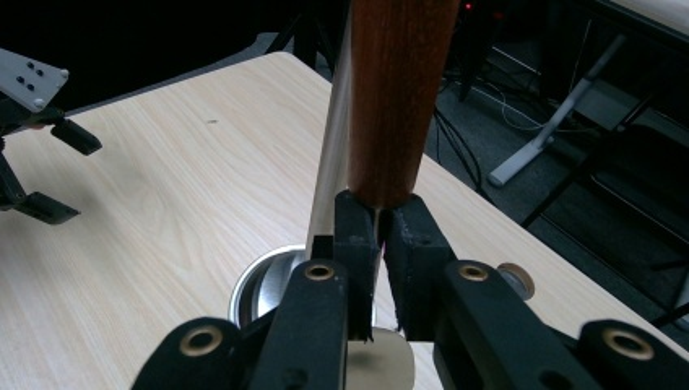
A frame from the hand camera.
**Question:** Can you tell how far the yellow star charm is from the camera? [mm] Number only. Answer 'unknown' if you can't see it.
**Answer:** unknown

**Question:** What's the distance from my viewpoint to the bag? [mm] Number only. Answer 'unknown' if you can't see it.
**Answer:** unknown

